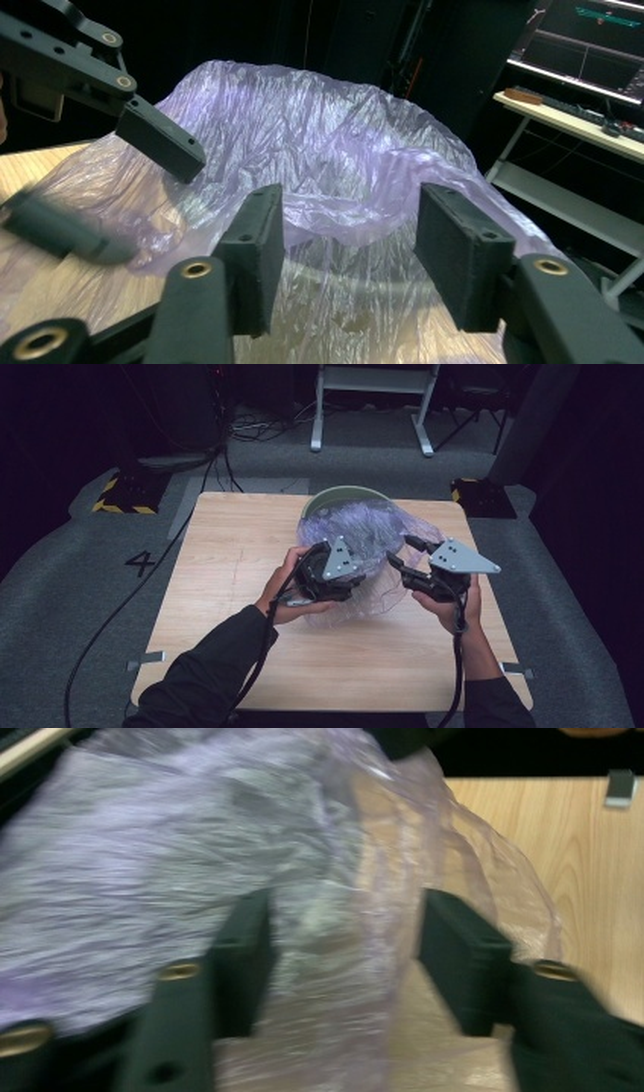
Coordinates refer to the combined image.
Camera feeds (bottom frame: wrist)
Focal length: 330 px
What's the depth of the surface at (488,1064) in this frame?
24.0 centimetres.
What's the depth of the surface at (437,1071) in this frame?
24.7 centimetres.
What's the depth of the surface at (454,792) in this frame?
44.0 centimetres.
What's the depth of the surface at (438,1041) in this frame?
25.9 centimetres.
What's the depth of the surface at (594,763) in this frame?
38.7 centimetres.
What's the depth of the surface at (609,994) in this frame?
24.5 centimetres.
